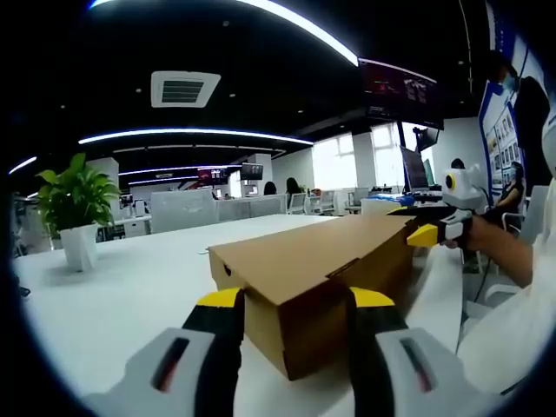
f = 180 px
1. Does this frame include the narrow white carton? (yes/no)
No.
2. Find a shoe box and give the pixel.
(x=317, y=274)
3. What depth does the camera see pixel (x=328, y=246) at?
Approximately 17 cm.
